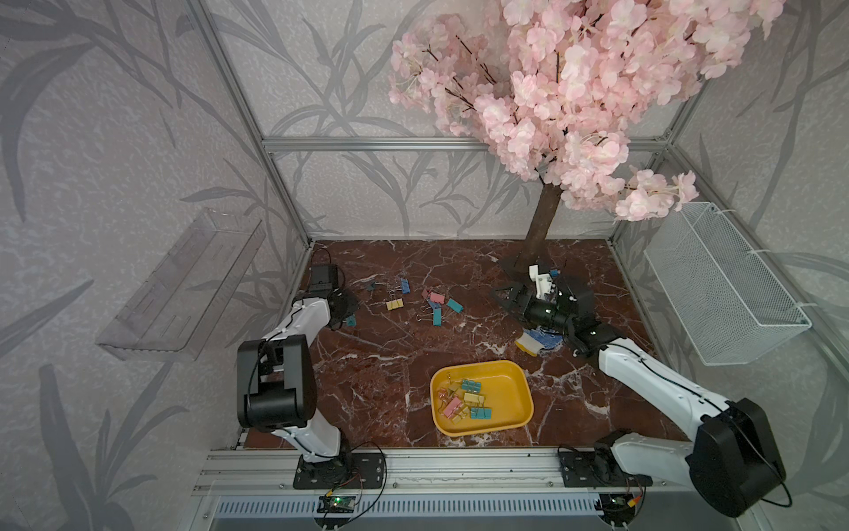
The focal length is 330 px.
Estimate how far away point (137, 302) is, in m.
0.600
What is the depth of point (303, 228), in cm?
120.7
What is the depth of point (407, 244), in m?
1.223
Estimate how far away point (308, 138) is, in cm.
95.6
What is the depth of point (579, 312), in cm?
61.9
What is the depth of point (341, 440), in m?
0.671
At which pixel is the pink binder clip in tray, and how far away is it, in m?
(455, 402), 0.824 m
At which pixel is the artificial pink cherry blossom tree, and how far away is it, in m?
(546, 92), 0.481 m
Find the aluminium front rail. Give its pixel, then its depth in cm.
(478, 470), 76.5 cm
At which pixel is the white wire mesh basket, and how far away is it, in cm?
(740, 313), 61.0 cm
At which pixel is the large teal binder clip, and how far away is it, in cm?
(451, 303), 104.3 cm
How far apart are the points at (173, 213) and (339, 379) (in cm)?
54.7
